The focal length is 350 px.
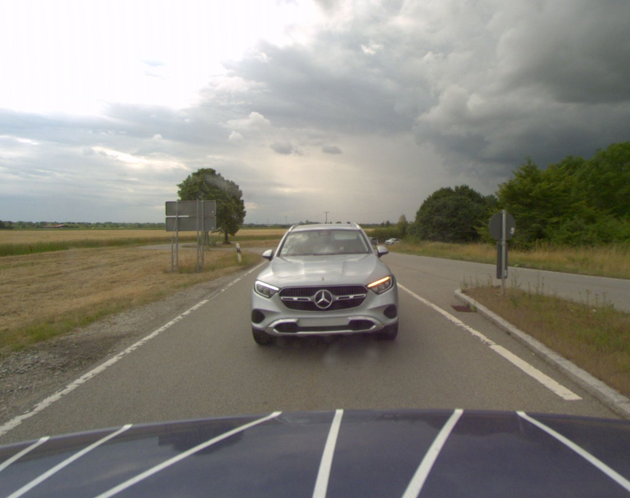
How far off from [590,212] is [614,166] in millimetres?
6659

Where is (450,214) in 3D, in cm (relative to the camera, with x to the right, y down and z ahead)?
(1574, -404, 3963)

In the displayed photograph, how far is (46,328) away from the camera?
693 centimetres

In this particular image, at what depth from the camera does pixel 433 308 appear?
7.02m

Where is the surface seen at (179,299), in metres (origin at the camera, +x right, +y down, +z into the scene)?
(-3.31, 1.24, 9.07)

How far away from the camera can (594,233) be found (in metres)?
20.1

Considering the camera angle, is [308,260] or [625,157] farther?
[625,157]

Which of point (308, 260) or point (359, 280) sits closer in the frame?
point (359, 280)

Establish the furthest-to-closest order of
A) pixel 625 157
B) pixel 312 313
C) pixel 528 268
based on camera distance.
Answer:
1. pixel 625 157
2. pixel 528 268
3. pixel 312 313

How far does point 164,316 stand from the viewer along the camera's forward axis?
7.41 meters

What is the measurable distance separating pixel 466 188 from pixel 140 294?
46700 mm

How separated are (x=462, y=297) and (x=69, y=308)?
9074mm

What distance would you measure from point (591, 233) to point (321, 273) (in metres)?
22.2

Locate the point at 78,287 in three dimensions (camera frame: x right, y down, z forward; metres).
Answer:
(-7.80, 1.25, 12.43)

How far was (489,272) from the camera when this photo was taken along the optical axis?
43.3ft

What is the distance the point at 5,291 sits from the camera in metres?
11.5

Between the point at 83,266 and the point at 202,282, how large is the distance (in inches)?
390

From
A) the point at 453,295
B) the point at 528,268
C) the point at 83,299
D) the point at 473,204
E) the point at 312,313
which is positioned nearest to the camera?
the point at 312,313

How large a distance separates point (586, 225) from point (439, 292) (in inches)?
759

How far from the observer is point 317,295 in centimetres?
408

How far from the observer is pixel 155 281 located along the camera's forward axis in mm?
13099

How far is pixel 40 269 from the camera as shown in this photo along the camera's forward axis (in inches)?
665

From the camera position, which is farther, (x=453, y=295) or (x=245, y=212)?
(x=245, y=212)
